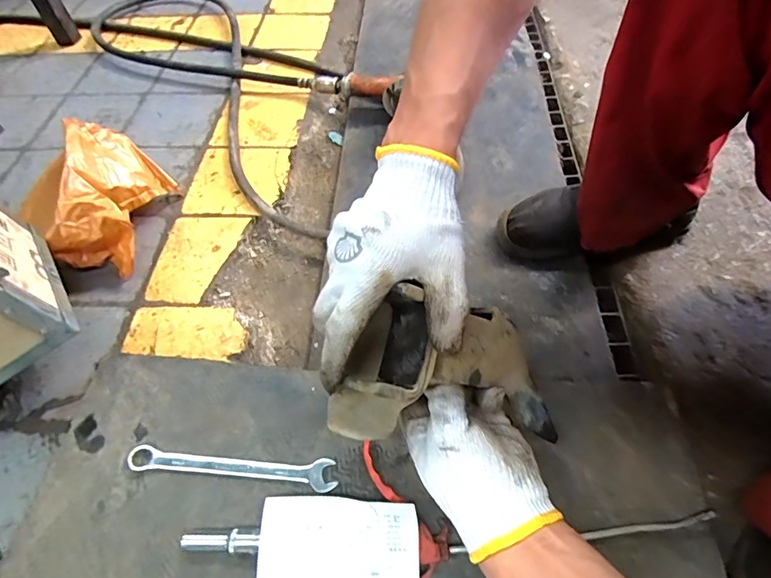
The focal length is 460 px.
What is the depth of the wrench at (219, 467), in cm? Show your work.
Opposite edges: (126, 464), (337, 480)
Physical size across the view ≈ 21.1 cm
Apparent size = √((337 − 126)² + (480 − 464)²) = 212 px
Distance from the camera = focal length × physical size / apparent size = 460 × 21.1 / 212 = 45.8 cm
